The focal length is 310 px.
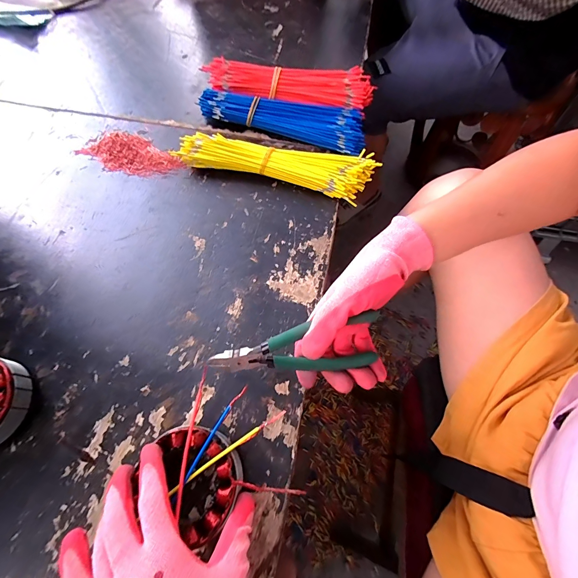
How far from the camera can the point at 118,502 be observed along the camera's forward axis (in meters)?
0.228

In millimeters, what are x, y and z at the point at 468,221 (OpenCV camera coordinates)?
(162, -60, 283)

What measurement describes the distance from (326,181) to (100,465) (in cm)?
39.7

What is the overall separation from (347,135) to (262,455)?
0.420m

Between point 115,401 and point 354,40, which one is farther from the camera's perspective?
point 354,40

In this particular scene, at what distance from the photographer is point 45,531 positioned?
0.908 ft

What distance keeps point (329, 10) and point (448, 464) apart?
2.741 ft

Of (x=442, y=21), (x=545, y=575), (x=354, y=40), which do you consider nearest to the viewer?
(x=545, y=575)

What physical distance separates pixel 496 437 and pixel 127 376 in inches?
15.67

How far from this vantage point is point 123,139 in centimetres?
46.5

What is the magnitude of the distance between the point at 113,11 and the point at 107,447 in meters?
0.798

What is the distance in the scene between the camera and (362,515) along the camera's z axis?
73.6 centimetres

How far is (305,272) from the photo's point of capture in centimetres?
37.5

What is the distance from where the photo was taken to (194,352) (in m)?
0.339

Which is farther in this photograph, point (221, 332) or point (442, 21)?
point (442, 21)

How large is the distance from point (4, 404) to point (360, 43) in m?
0.748

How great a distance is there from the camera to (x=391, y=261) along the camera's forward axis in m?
0.257

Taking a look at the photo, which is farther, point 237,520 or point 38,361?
point 38,361

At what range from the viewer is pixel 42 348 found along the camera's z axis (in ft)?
1.138

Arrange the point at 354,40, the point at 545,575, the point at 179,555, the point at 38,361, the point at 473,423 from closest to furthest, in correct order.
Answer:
the point at 179,555, the point at 545,575, the point at 38,361, the point at 473,423, the point at 354,40

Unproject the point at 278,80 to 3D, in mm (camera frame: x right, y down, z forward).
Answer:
(-17, -320, 482)

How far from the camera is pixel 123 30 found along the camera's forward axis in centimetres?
60.1

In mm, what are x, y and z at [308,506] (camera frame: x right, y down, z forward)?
(45, 516, 747)
